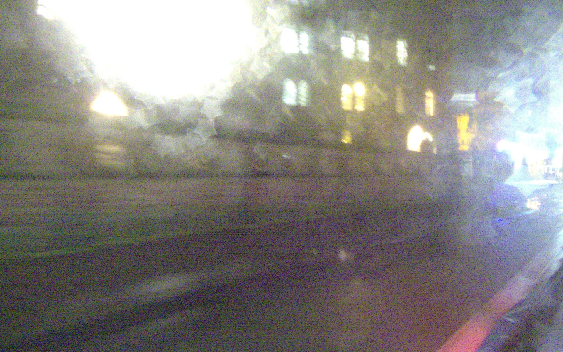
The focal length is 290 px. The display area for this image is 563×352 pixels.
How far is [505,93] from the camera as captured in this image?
3746 cm

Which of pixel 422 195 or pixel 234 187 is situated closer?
pixel 234 187

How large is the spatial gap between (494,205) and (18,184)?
15.8 m

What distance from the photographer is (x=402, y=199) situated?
11949 millimetres

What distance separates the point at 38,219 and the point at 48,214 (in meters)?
0.13

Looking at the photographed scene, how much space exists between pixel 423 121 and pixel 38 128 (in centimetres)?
2644

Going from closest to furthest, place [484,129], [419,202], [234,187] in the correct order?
[234,187], [419,202], [484,129]

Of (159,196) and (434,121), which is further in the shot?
(434,121)

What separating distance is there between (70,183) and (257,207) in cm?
383

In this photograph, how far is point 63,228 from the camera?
4598 millimetres

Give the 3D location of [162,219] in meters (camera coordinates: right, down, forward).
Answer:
(-2.27, 0.90, 5.76)

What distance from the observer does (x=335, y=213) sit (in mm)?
8945

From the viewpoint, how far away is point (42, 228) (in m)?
4.46

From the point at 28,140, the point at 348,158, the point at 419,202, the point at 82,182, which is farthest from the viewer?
the point at 419,202

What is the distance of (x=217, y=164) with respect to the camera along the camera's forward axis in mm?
6669

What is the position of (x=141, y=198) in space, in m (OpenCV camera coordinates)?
(-2.57, 0.46, 5.49)

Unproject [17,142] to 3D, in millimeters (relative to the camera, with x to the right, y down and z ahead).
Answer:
(-3944, -441, 4407)

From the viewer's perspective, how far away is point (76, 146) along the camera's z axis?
187 inches

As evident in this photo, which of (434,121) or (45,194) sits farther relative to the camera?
(434,121)

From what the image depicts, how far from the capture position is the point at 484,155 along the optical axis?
2573 centimetres

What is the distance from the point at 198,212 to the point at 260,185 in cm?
171

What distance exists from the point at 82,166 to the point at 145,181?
1032mm

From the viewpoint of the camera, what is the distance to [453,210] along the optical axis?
10655 mm
